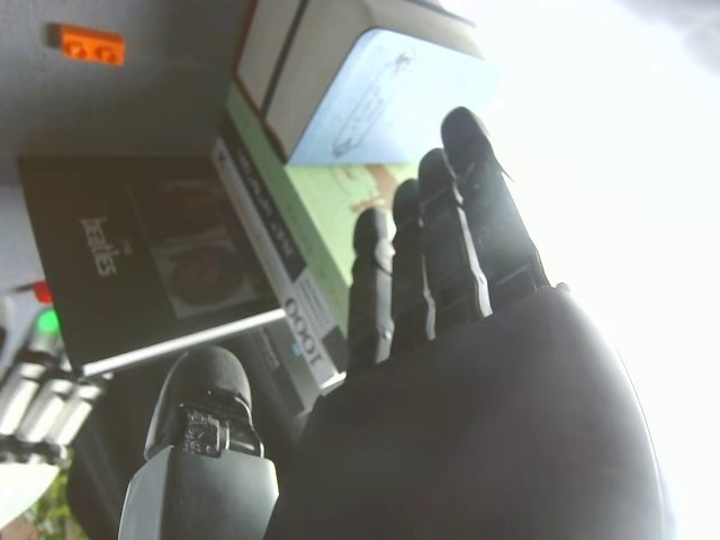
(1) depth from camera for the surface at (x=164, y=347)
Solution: Approx. 25.0 centimeters
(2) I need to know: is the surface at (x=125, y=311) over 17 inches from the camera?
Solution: No
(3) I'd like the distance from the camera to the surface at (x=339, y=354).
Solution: Approx. 21.4 centimeters
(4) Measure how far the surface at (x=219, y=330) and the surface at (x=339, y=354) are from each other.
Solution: Approx. 11.3 centimeters
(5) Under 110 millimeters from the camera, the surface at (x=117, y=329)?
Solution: No
